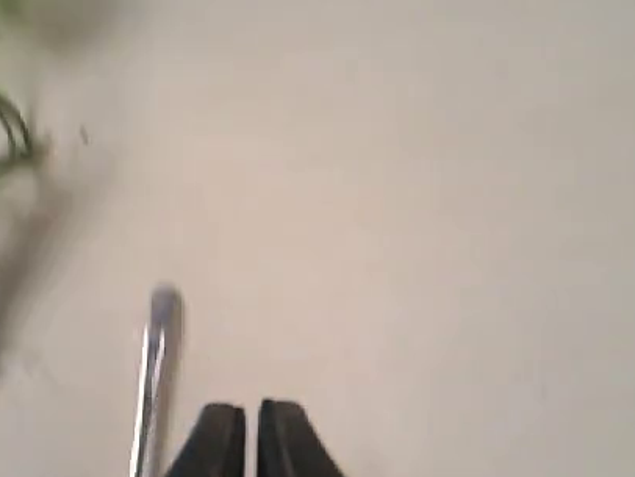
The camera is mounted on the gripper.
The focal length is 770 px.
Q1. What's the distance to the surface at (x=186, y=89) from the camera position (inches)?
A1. 15.2 in.

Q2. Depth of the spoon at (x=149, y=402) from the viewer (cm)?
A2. 33.8 cm.

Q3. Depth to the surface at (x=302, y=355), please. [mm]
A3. 347 mm.

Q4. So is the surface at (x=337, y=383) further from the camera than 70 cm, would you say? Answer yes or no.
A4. No.

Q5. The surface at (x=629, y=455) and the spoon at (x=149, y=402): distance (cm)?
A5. 20.8 cm.

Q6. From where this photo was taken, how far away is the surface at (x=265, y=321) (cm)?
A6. 35.0 cm.

